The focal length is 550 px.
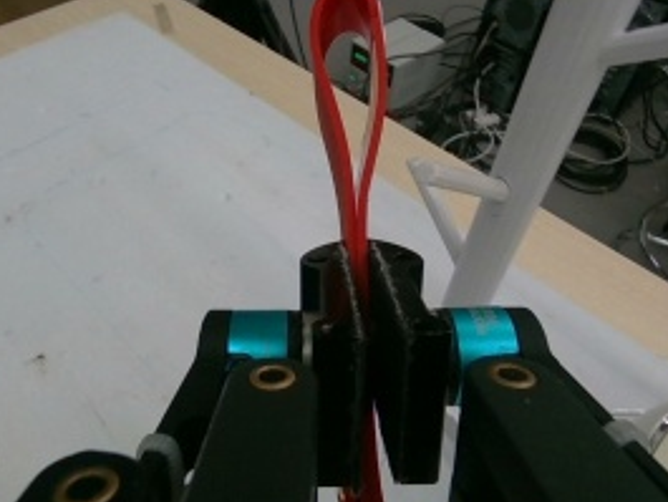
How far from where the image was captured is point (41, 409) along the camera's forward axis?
0.861ft

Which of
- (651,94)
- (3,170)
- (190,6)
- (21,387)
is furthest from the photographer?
(651,94)

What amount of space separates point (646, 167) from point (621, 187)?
0.116 meters

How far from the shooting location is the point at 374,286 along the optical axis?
0.331ft

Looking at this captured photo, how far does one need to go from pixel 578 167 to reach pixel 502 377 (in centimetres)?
144.9

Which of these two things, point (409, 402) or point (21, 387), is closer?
point (409, 402)

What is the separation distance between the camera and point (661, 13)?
4.144 feet

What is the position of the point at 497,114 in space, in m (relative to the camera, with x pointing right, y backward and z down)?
(0.440, -1.524, -0.367)

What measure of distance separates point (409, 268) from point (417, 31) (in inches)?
61.26

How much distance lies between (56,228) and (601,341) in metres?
0.335

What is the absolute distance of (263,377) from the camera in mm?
72

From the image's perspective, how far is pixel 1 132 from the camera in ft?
1.310

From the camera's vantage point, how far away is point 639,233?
117.5 centimetres

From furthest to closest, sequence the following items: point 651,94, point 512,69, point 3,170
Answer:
point 651,94 > point 512,69 > point 3,170

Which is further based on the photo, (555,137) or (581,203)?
(581,203)

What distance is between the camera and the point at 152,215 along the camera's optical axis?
35.3cm

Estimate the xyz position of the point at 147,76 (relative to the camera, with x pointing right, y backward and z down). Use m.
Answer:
(-0.157, -0.455, -0.146)

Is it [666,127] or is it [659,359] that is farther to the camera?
[666,127]

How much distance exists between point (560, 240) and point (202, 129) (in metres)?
0.268

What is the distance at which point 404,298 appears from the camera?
0.088 m

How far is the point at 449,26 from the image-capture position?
1.787 meters

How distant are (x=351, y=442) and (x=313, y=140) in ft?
1.145

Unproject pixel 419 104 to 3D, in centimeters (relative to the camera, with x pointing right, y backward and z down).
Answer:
(23.9, -158.1, -41.2)
